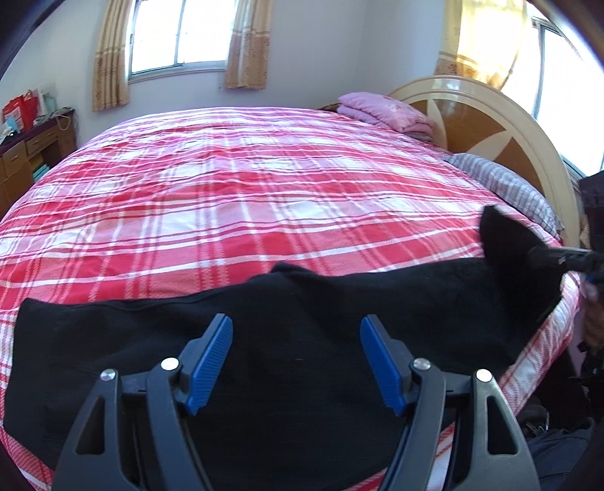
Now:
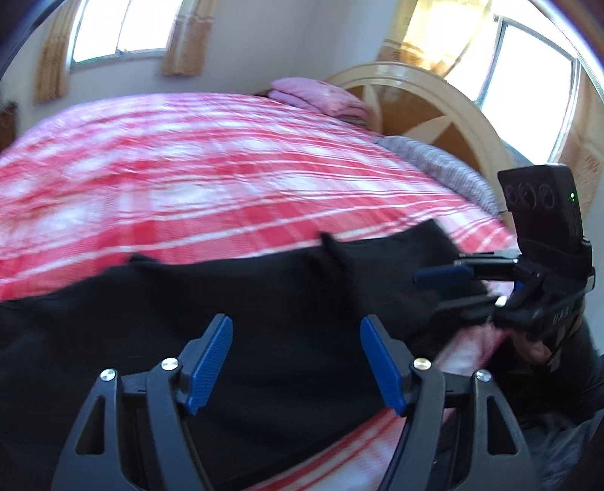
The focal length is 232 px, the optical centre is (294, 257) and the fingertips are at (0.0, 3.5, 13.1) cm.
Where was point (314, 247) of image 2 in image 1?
[429, 265]
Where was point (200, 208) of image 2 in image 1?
[322, 224]
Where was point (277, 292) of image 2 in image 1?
[410, 302]
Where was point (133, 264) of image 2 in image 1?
[286, 274]
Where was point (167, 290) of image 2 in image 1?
[326, 298]
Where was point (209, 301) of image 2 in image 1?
[360, 310]
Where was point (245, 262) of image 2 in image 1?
[382, 276]
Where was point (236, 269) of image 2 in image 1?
[378, 281]
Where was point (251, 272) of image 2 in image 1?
[392, 285]
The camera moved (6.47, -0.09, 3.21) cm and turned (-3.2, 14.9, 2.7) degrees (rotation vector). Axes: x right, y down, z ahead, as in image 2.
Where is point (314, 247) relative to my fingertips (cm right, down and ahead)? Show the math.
In image 1: (429, 265)
Lens distortion: too large to triangulate
Depth ~ 21.5 cm
Right of the camera = (x - centre x) * depth / focal length = (314 - 294) * 21.5 / 232 = 1.9 cm
Down from the camera = (y - centre y) * depth / focal length = (247 - 257) * 21.5 / 232 = -0.9 cm
Offset = (right, down, depth) - fingertips = (1.9, -0.9, 21.5) - (0.0, 3.5, 13.1) = (1.9, -4.4, 8.4) cm
Between the fingers? no
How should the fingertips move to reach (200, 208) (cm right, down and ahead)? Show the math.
In image 1: (322, 224)
Lens distortion: too large to triangulate
Depth ~ 23.8 cm
Right of the camera ~ -10.5 cm
Down from the camera ~ -5.4 cm
Offset = (right, down, depth) - fingertips = (-10.5, -5.4, 23.8) - (0.0, 3.5, 13.1) = (-10.5, -8.9, 10.7) cm
Between the fingers? no
